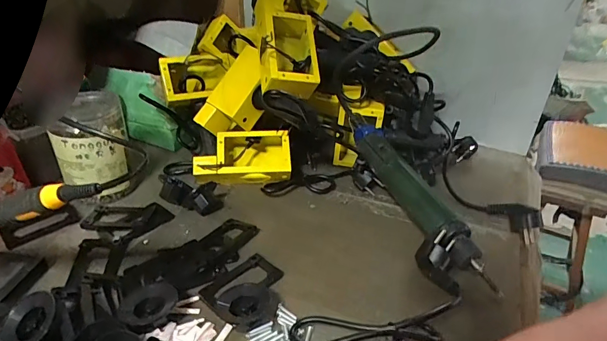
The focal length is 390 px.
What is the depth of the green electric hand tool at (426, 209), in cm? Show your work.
Opposite edges: (369, 125), (459, 295)
Real size across the view: about 22.9 cm
Size in pixels = sqrt((459 - 369)^2 + (295 - 125)^2) = 192 px
Distance = focal length * real size / size in pixels = 390 * 22.9 / 192 = 46.5 cm
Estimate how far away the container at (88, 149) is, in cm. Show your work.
Opposite edges: (97, 90), (97, 198)
Real size across the view: about 13.7 cm
Size in pixels = 198 - 90 = 108 px
Distance = focal length * real size / size in pixels = 390 * 13.7 / 108 = 49.5 cm
